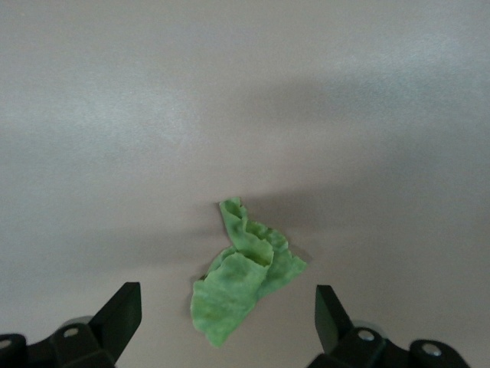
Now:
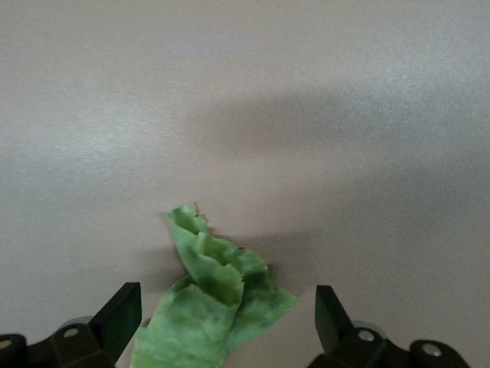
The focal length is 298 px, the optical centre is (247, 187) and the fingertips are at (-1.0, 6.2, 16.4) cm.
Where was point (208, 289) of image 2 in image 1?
[248, 255]
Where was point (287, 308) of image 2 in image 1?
[300, 270]
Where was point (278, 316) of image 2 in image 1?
[293, 275]
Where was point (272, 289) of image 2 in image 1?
[291, 257]
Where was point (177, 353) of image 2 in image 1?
[223, 298]
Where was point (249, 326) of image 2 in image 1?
[274, 281]
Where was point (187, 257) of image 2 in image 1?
[234, 233]
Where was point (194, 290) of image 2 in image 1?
[238, 256]
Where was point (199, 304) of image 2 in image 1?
[241, 265]
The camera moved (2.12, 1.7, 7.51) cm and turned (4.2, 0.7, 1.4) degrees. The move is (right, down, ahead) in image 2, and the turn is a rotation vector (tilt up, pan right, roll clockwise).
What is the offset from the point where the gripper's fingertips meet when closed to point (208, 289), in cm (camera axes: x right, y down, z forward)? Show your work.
Match in image 1: (248, 255)
Lens distortion: small
With the camera's turn undone = (248, 255) rotated by (-4.2, -0.7, -1.4) degrees = (246, 278)
Disparity in x = 246 - 208 = 38 px
Pixels from centre = 246 - 247 = -1 px
Depth = (focal length * move right - pixels from centre * move ahead) / disparity = (298 * 2.12 - (-1) * 7.51) / 38 = (631.76 - (-7.51)) / 38 = 639.27 / 38 = 16.8 cm
Right of the camera = (x - centre x) * depth / focal length = (208 - 247) * 16.8 / 298 = -2.2 cm
Down from the camera = (y - centre y) * depth / focal length = (289 - 187) * 16.8 / 298 = 5.8 cm
From the fingertips = (right, down, depth) - fingertips = (-2.2, 5.8, 16.8) - (-1.0, 6.2, 16.4) = (-1.2, -0.4, 0.4) cm
Would the fingertips close on that exact spot? yes
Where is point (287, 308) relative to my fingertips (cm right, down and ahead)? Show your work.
Match in image 1: (300, 270)
Lens distortion: small, but the parallax is too slight for a reliable depth
Depth ≈ 17.9 cm
Right of the camera = (x - centre x) * depth / focal length = (287 - 247) * 17.9 / 298 = 2.4 cm
Down from the camera = (y - centre y) * depth / focal length = (308 - 187) * 17.9 / 298 = 7.3 cm
From the fingertips = (right, down, depth) - fingertips = (2.4, 7.3, 17.9) - (-1.0, 6.2, 16.4) = (3.4, 1.1, 1.5) cm
Would the fingertips close on that exact spot? maybe
